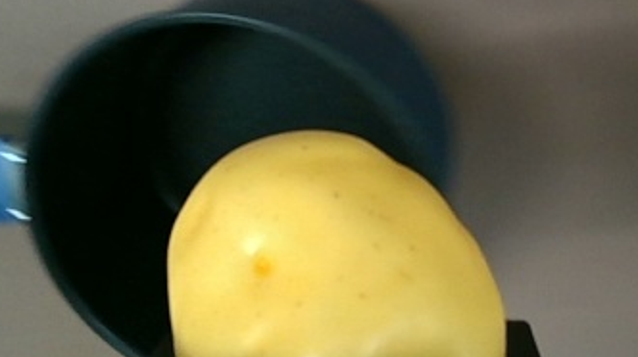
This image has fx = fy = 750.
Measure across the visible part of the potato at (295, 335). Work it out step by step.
Actual span ≈ 5.9 cm
Opposite edges: (173, 335), (504, 335)
Span in the image = 504 - 173 = 331 px
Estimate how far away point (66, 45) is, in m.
0.366
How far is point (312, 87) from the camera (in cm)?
35.2
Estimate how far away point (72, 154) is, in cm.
32.7
